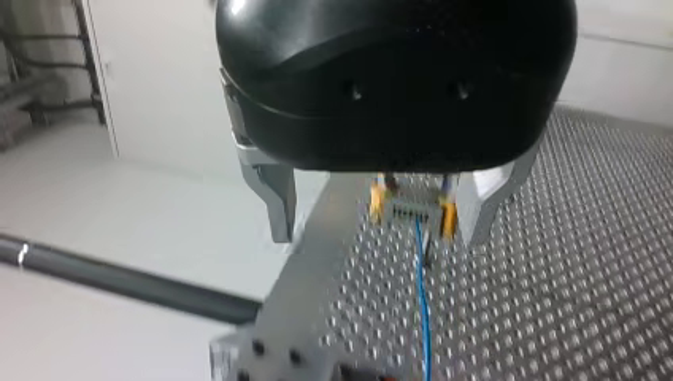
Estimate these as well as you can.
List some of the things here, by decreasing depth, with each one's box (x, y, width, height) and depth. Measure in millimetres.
1. black pipe: [24, 100, 76, 13]; 1902 mm
2. black pipe: [73, 0, 33, 125]; 1836 mm
3. black pipe: [5, 40, 82, 30]; 1776 mm
4. black pipe: [0, 32, 84, 9]; 1728 mm
5. black pipe: [0, 237, 262, 88]; 466 mm

